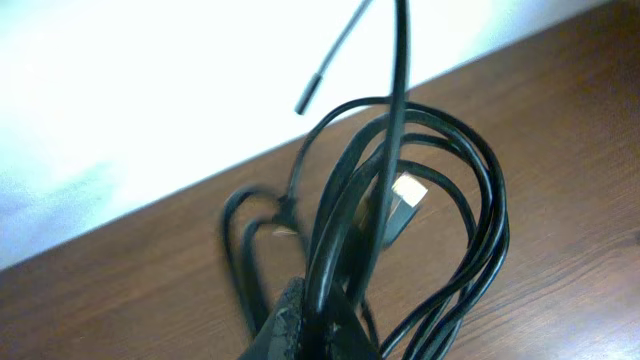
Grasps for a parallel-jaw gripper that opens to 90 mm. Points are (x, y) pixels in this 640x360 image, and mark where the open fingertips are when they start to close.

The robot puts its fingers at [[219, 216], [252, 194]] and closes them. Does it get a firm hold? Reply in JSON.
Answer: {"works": true}

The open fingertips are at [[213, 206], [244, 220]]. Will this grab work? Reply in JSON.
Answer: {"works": true}

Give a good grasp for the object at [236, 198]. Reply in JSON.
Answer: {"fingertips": [[224, 200], [243, 211]]}

